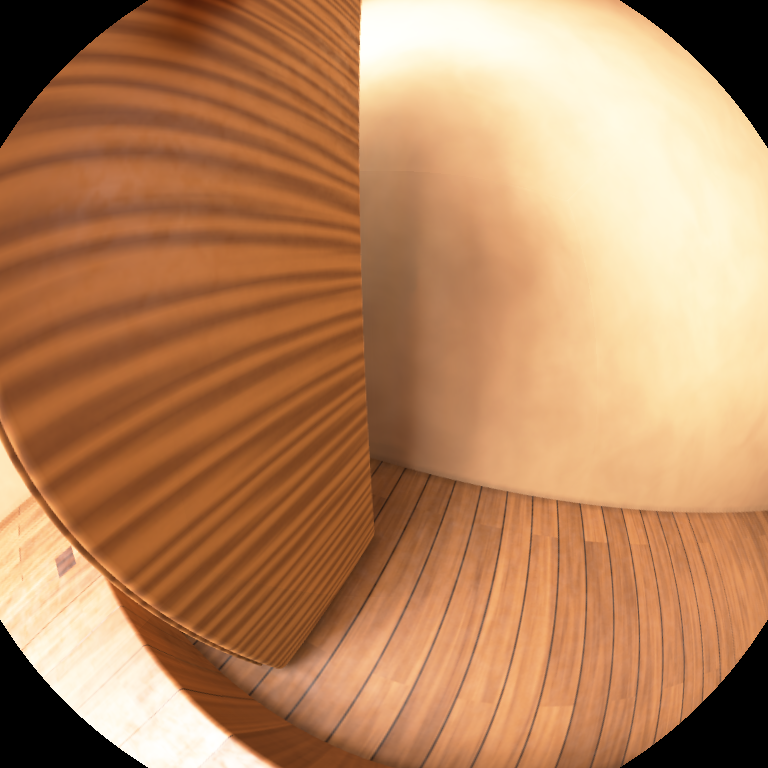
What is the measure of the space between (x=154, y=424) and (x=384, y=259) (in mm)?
997

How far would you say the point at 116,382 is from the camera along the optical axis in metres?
0.18

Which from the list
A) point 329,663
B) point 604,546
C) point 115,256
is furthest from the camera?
point 604,546

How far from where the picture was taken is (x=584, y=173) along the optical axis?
1.822 feet

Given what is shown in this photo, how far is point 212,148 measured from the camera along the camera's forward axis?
195 mm

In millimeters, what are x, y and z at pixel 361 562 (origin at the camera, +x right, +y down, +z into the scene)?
(-88, 701, 906)

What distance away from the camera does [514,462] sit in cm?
113.2

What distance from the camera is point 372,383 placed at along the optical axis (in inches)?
50.73

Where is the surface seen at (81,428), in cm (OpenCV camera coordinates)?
(-29.5, 4.3, 14.2)

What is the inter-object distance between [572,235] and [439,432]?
1.01m

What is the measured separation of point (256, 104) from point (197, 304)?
31.7 cm

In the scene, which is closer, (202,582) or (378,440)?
(202,582)

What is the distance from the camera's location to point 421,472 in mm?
1382

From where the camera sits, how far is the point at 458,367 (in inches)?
42.40

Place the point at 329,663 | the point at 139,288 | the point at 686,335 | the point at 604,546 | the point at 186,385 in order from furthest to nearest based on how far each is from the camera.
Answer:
the point at 604,546 > the point at 686,335 > the point at 329,663 > the point at 186,385 > the point at 139,288

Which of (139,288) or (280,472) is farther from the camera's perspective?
(280,472)

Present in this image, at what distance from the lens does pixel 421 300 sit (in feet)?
3.38

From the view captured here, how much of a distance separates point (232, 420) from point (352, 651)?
0.85 meters

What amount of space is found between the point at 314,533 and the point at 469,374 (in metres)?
0.82

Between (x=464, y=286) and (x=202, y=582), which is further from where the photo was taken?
(x=464, y=286)

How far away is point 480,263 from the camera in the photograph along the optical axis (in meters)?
0.88

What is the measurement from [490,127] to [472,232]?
452 millimetres

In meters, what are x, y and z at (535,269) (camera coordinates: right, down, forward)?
(0.535, -0.405, 0.798)
